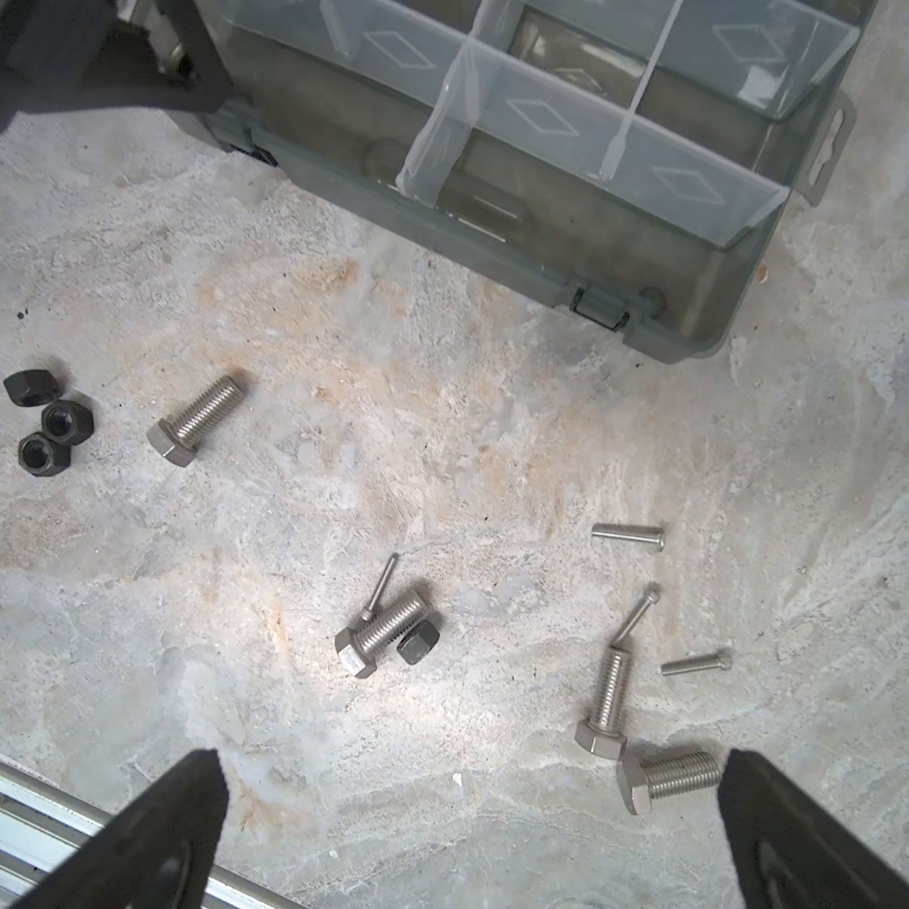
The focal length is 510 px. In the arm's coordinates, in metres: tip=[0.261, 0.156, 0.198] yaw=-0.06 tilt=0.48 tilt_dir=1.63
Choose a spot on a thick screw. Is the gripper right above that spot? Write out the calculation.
Thick screw: pixel (173, 437)
Spot straight below the gripper: (484, 588)
Error right in the picture ≈ -0.162 m
Error up in the picture ≈ 0.077 m
Picture right, in the arm's axes = (cos(yaw), sin(yaw)) = (cos(-0.06), sin(-0.06)) = (0.998, -0.060)
Picture up, in the arm's axes = (-sin(yaw), cos(yaw)) = (0.060, 0.998)
Move = error right × picture right + error up × picture up = -0.162 × (0.998, -0.060) + 0.077 × (0.060, 0.998) = (-0.157, 0.087) m
Goal = tip + move = (0.261, 0.156) + (-0.157, 0.087) = (0.104, 0.243) m
Distance to move = √((-0.157)² + 0.087²) = 0.179 m
Lined up (within 0.02 m)? 0.179 ≥ 0.02, so no
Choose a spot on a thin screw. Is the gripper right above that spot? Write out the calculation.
Thin screw: pixel (612, 532)
Spot straight below the gripper: (484, 588)
Error right in the picture ≈ 0.068 m
Error up in the picture ≈ 0.030 m
Picture right, in the arm's axes = (cos(yaw), sin(yaw)) = (cos(-0.06), sin(-0.06)) = (0.998, -0.060)
Picture up, in the arm's axes = (-sin(yaw), cos(yaw)) = (0.060, 0.998)
Move = error right × picture right + error up × picture up = 0.068 × (0.998, -0.060) + 0.030 × (0.060, 0.998) = (0.070, 0.026) m
Goal = tip + move = (0.261, 0.156) + (0.070, 0.026) = (0.331, 0.182) m
Distance to move = √(0.070² + 0.026²) = 0.075 m
Lined up (within 0.02 m)? 0.075 ≥ 0.02, so no
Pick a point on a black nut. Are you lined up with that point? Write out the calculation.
Black nut: pixel (67, 421)
Spot straight below the gripper: (484, 588)
Error right in the picture ≈ -0.234 m
Error up in the picture ≈ 0.088 m
Picture right, in the arm's axes = (cos(yaw), sin(yaw)) = (cos(-0.06), sin(-0.06)) = (0.998, -0.060)
Picture up, in the arm's axes = (-sin(yaw), cos(yaw)) = (0.060, 0.998)
Move = error right × picture right + error up × picture up = -0.234 × (0.998, -0.060) + 0.088 × (0.060, 0.998) = (-0.228, 0.102) m
Goal = tip + move = (0.261, 0.156) + (-0.228, 0.102) = (0.033, 0.258) m
Distance to move = √((-0.228)² + 0.102²) = 0.250 m
Lined up (within 0.02 m)? 0.250 ≥ 0.02, so no
